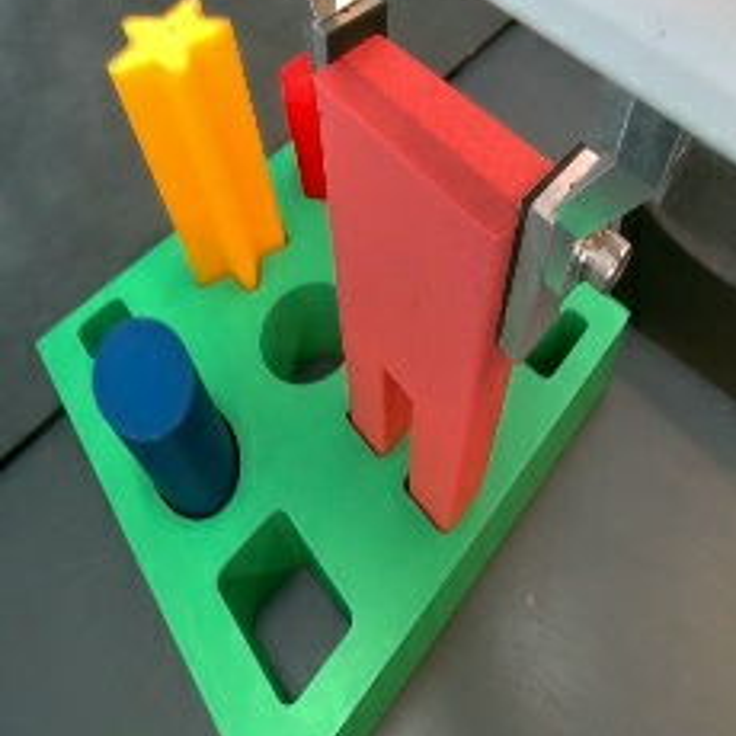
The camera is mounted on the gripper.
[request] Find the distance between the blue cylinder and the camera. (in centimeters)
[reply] 19.3cm.
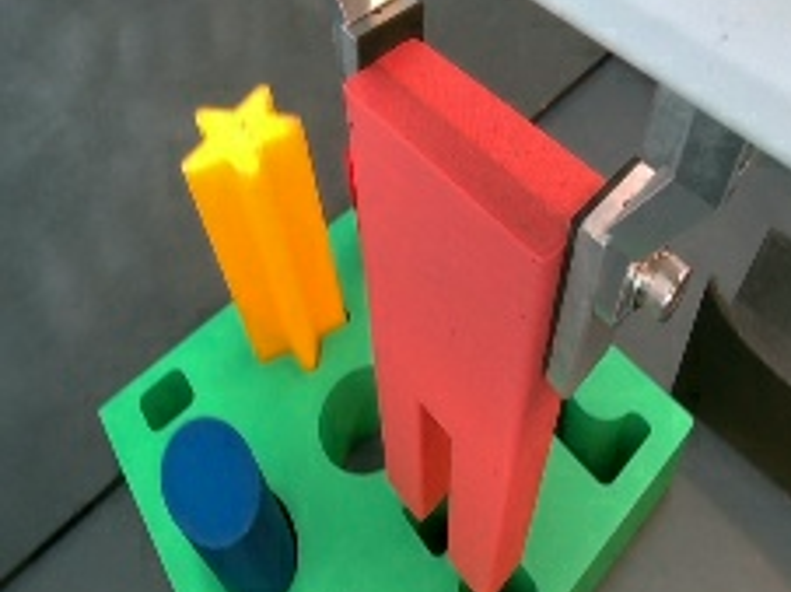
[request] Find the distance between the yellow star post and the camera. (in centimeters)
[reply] 23.3cm.
